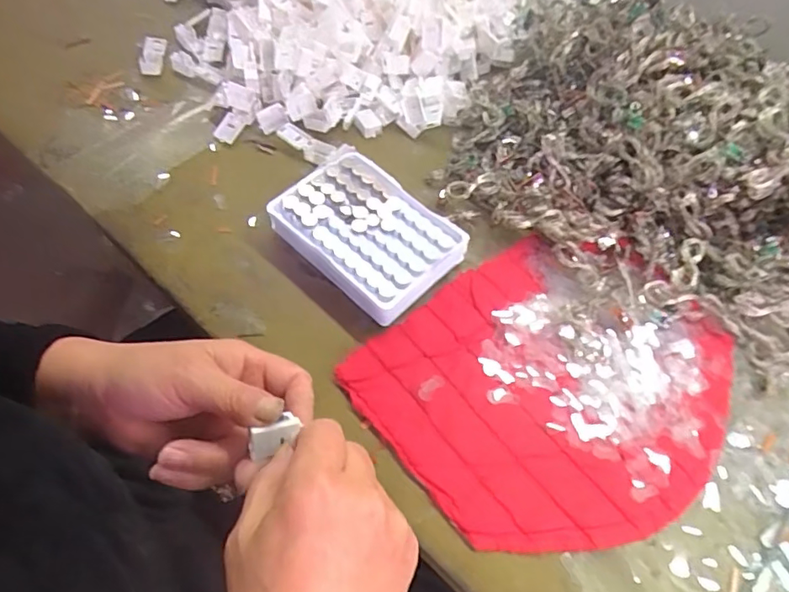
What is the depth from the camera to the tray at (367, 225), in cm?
43.6
